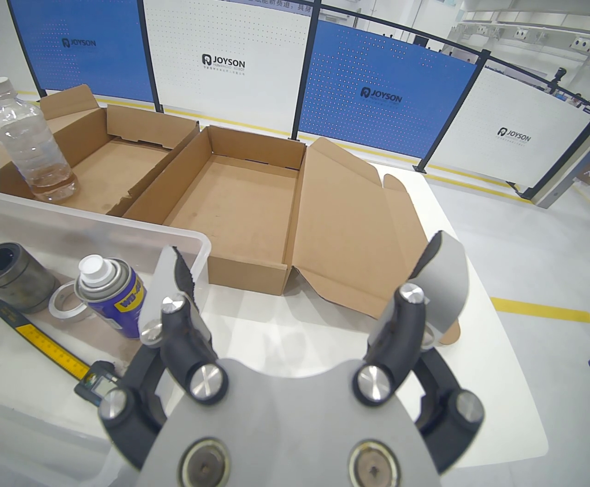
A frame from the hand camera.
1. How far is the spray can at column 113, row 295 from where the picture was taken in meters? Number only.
0.17
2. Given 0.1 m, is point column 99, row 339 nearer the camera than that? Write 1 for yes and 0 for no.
0
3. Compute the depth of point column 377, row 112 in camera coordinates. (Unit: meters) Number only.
2.12
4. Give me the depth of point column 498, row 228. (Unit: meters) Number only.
1.88
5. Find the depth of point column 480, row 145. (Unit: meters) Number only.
2.18
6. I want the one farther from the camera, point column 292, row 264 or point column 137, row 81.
point column 137, row 81
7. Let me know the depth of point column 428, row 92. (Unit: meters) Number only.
1.93
